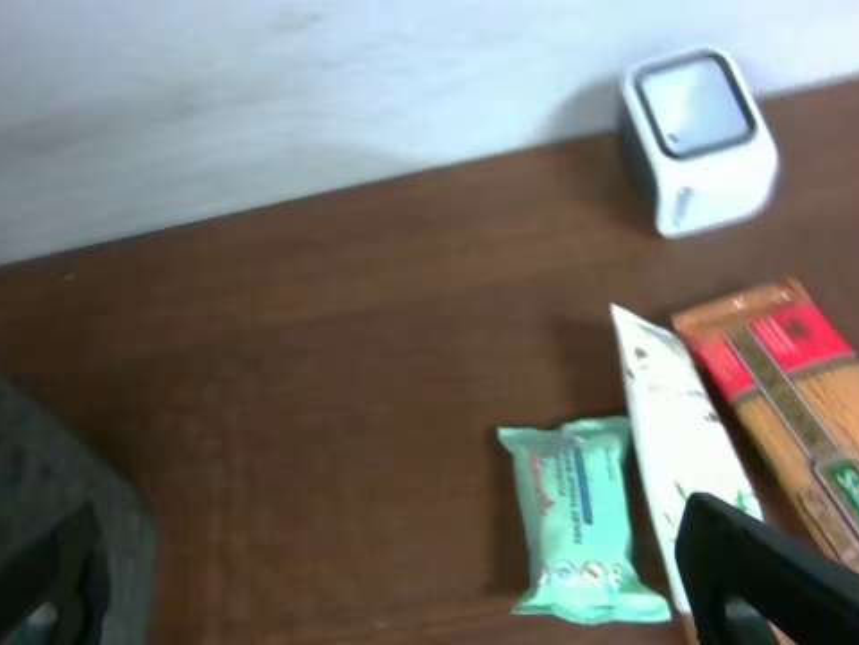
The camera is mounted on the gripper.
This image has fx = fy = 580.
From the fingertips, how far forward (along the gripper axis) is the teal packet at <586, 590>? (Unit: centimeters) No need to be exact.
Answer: About 16 cm.
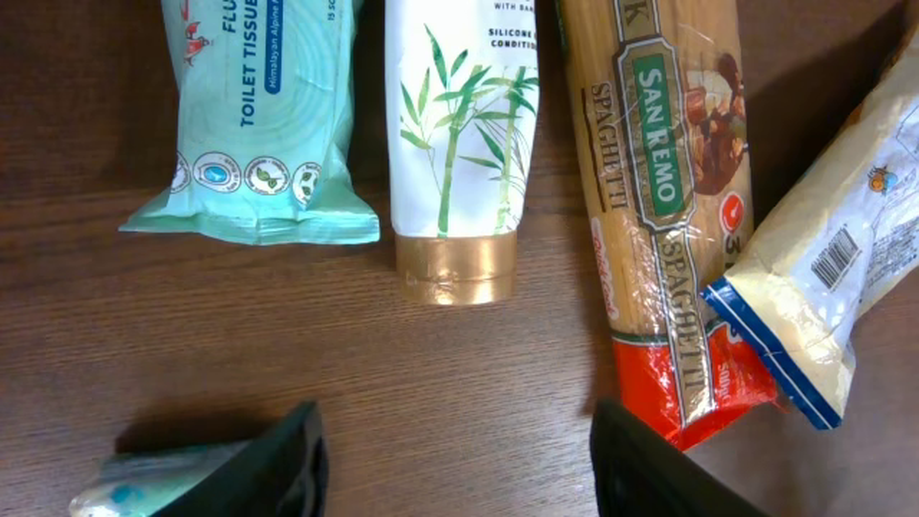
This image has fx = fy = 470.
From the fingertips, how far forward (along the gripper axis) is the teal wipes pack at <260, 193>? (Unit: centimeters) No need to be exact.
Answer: About 8 cm.
